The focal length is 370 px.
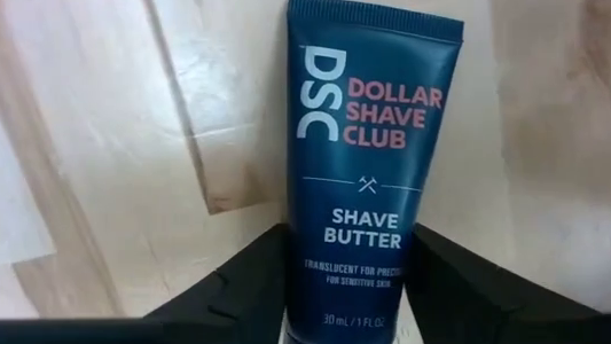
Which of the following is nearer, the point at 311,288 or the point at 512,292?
the point at 512,292

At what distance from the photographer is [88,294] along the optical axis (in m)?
0.100

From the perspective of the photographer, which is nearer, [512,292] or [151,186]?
[512,292]

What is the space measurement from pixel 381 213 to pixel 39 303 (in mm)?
93

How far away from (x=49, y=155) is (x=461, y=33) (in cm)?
10.0

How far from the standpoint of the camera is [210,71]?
8.9 cm

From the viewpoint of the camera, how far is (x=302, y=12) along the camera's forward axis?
0.081 m

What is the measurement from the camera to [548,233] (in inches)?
4.22

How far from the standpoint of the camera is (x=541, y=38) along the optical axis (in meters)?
0.093

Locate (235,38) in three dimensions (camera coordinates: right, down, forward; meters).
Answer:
(-0.016, -0.031, 0.087)

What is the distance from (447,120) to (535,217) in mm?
41

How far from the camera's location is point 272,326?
0.083m

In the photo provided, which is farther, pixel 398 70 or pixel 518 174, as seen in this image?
pixel 518 174

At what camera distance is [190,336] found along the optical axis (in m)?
0.042

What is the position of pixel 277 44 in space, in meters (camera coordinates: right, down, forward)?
(-0.006, -0.030, 0.088)

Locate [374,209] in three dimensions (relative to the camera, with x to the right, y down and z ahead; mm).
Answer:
(15, 8, 83)

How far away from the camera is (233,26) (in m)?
0.086

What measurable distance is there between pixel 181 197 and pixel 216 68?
0.109ft

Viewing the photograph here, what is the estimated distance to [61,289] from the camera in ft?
0.325

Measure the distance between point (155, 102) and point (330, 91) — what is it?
0.042 metres

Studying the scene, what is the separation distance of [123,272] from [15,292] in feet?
0.092
